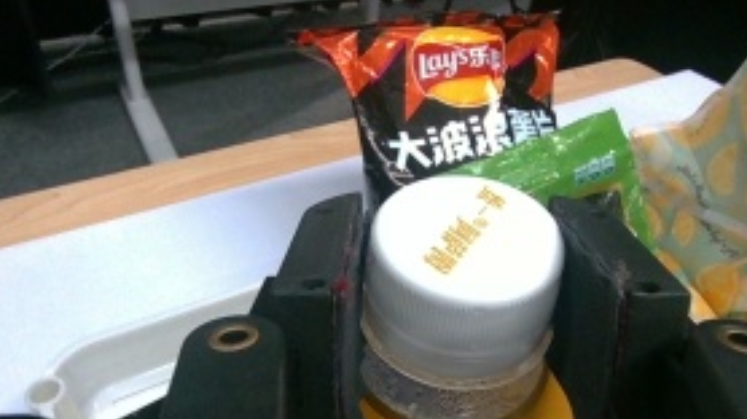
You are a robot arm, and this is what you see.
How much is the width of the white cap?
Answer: 0.030 m
